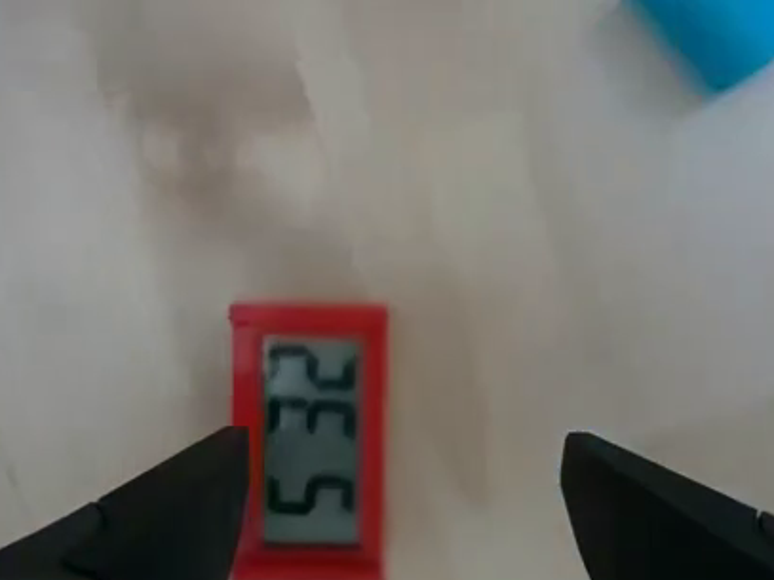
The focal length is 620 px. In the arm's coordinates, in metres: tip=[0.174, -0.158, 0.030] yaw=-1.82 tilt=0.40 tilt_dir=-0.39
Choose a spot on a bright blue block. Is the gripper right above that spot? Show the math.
Bright blue block: pixel (731, 35)
Where the gripper would land: (385, 440)
Error right in the picture ~ 0.076 m
Error up in the picture ~ 0.088 m
Picture right, in the arm's axes = (cos(yaw), sin(yaw)) = (cos(-1.82), sin(-1.82)) = (-0.247, -0.969)
Picture up, in the arm's axes = (-sin(yaw), cos(yaw)) = (0.969, -0.247)
Move = error right * picture right + error up * picture up = 0.076 * (-0.247, -0.969) + 0.088 * (0.969, -0.247) = (0.066, -0.095) m
Target = tip + move = (0.174, -0.158) + (0.066, -0.095) = (0.240, -0.253) m
Length of the move = sqrt(0.066**2 + (-0.095)**2) = 0.116 m
Lined up (within 0.02 m)? 0.116 >= 0.02, so no
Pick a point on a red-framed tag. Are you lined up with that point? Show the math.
Red-framed tag: pixel (309, 354)
Where the gripper would land: (385, 440)
Error right in the picture ~ -0.016 m
Error up in the picture ~ 0.019 m
Picture right, in the arm's axes = (cos(yaw), sin(yaw)) = (cos(-1.82), sin(-1.82)) = (-0.247, -0.969)
Picture up, in the arm's axes = (-sin(yaw), cos(yaw)) = (0.969, -0.247)
Move = error right * picture right + error up * picture up = -0.016 * (-0.247, -0.969) + 0.019 * (0.969, -0.247) = (0.022, 0.011) m
Target = tip + move = (0.174, -0.158) + (0.022, 0.011) = (0.196, -0.147) m
Length of the move = sqrt(0.022**2 + 0.011**2) = 0.025 m
Lined up (within 0.02 m)? 0.025 >= 0.02, so no
